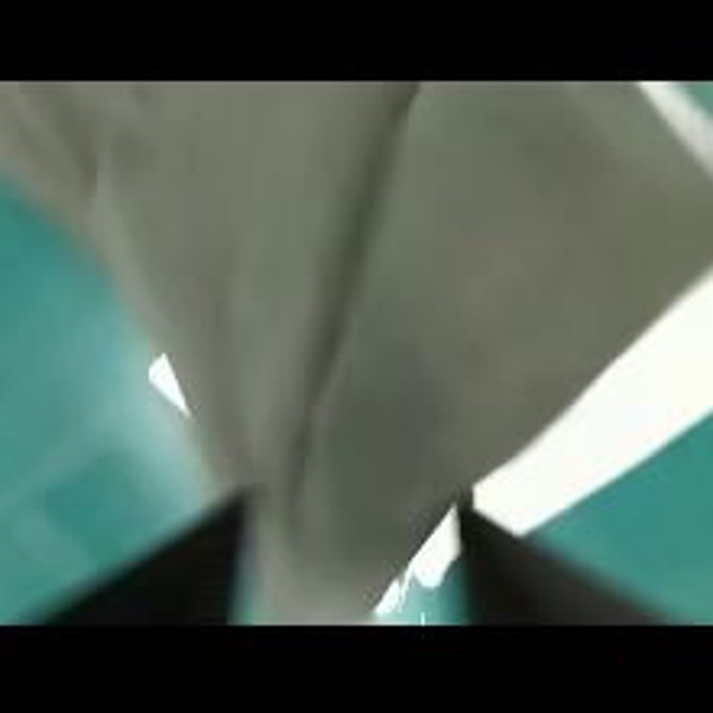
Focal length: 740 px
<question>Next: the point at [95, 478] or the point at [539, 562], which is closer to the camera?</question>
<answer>The point at [539, 562] is in front.</answer>
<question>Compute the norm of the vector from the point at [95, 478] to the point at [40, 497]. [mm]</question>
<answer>36 mm or so.</answer>
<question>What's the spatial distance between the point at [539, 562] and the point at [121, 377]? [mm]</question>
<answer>Best guess: 295 mm.</answer>
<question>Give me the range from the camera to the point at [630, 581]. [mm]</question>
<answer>Looks like 367 mm.</answer>
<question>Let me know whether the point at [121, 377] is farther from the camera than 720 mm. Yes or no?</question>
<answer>No.</answer>
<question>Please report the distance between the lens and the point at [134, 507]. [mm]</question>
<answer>Depth: 391 mm.</answer>
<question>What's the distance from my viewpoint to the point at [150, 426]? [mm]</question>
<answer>Its depth is about 380 mm.</answer>
